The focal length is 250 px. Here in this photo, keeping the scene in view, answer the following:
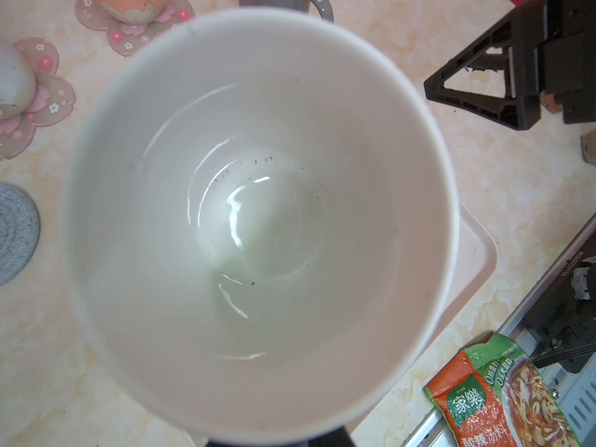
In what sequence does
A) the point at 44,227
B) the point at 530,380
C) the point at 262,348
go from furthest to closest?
the point at 530,380 → the point at 44,227 → the point at 262,348

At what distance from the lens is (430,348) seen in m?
0.30

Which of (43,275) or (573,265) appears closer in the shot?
(43,275)

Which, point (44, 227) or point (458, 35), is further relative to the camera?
point (458, 35)

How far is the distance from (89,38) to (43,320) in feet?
1.08

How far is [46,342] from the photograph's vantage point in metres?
0.24

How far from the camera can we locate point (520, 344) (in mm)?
313

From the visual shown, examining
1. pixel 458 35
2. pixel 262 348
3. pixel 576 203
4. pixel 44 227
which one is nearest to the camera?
pixel 262 348

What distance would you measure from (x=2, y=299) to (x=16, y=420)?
0.11 m

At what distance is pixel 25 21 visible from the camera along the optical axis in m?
0.30

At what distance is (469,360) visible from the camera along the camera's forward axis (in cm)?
29.6

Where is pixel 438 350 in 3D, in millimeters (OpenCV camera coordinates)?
(156, 133, 297)

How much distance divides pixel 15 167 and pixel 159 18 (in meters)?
0.25

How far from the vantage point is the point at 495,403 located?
27.6 cm

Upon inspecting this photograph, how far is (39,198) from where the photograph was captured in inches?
10.28

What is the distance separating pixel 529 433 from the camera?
27.3cm

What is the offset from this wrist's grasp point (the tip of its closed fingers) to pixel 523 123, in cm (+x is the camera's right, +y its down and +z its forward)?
(14.9, -10.8, 7.3)

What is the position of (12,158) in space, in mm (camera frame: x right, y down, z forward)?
(-333, -71, 264)

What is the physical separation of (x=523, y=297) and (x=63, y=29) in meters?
0.66

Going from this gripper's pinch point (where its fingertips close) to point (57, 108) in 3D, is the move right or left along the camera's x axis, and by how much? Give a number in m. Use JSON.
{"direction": "left", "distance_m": 0.286}

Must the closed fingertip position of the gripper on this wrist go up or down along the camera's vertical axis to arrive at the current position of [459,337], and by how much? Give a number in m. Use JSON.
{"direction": "down", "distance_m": 0.073}

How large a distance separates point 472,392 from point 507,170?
0.26m

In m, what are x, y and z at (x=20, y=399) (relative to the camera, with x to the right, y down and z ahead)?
(-0.272, 0.161, 0.227)

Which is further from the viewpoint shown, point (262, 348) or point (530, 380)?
point (530, 380)

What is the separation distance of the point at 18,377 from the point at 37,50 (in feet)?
1.18

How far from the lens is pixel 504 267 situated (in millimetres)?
327

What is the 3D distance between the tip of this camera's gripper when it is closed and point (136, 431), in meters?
0.25
